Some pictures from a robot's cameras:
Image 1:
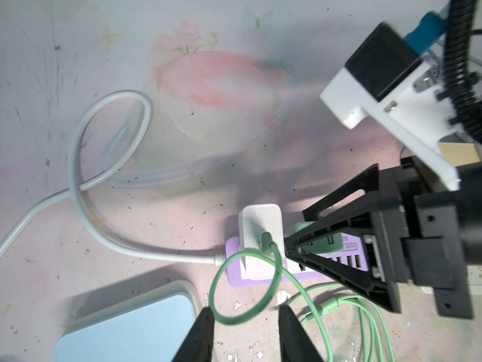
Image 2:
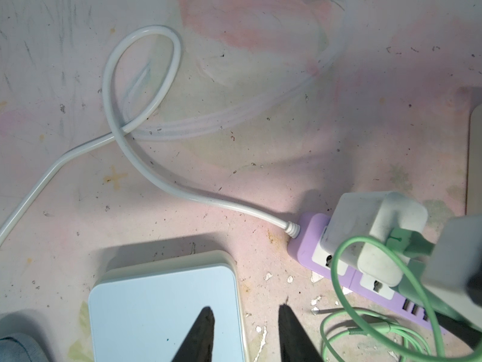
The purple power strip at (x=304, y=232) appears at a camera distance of 0.184 meters.
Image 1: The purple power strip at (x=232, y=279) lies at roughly 0.203 meters from the camera.
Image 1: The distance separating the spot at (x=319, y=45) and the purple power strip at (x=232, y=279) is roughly 0.309 meters.
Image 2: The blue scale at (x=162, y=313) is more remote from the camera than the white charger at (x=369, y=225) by 0.041 meters.
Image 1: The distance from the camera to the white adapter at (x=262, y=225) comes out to 0.168 meters.
